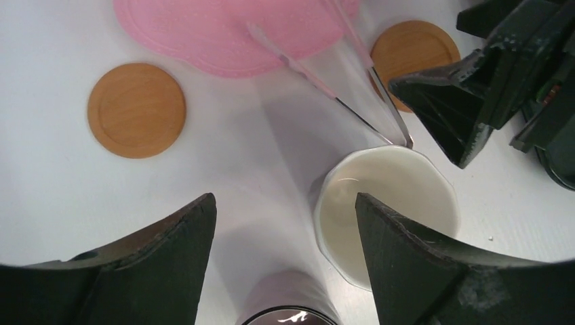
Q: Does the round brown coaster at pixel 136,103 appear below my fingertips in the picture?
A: no
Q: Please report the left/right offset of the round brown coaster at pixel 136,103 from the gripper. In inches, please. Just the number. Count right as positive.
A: -5
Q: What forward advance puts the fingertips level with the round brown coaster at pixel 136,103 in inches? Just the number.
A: 5
